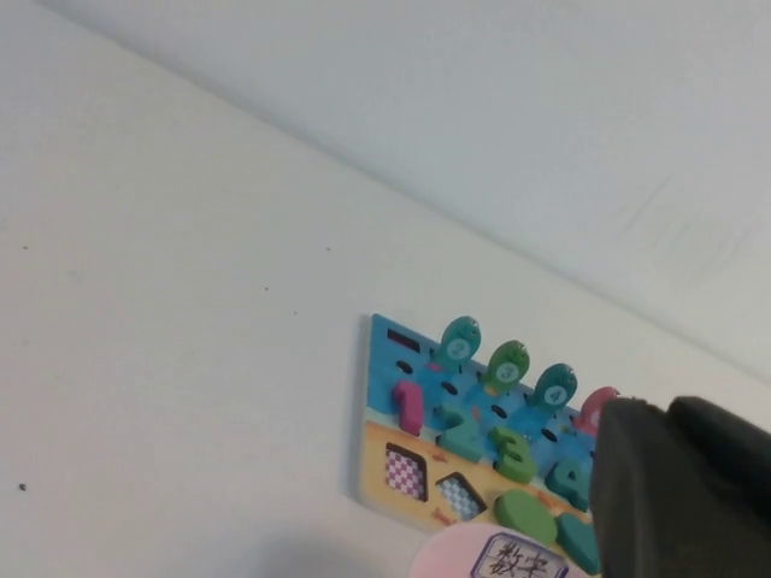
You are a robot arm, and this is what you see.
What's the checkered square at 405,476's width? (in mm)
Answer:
That'd be about 22 millimeters.
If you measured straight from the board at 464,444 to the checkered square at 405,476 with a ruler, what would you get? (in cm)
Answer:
roughly 4.7 centimeters
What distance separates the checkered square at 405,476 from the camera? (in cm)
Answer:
Approximately 36.5 centimeters.
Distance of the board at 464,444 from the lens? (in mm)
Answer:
The depth is 397 millimeters.
